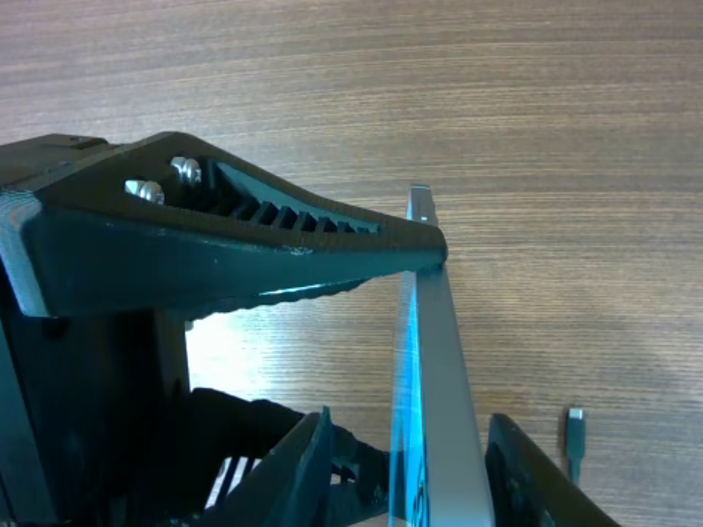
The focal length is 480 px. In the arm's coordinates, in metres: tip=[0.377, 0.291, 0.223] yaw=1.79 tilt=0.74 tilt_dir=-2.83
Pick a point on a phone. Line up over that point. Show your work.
Phone: at (435, 394)
Spot straight below the gripper: (436, 419)
Gap right in the image ~ 0.006 m
Gap up in the image ~ 0.008 m
Image right, in the arm's axes = (cos(yaw), sin(yaw)) = (cos(1.79), sin(1.79)) = (-0.217, 0.976)
Image up, in the arm's axes = (-sin(yaw), cos(yaw)) = (-0.976, -0.217)
Move = gap right * image right + gap up * image up = 0.006 * (-0.217, 0.976) + 0.008 * (-0.976, -0.217) = (-0.009, 0.004) m
New position = tip + move = (0.377, 0.291) + (-0.009, 0.004) = (0.368, 0.295) m
Distance to move = sqrt((-0.009)**2 + 0.004**2) = 0.010 m
Lined up to begin with (within 0.02 m)? 0.010 < 0.02, so yes
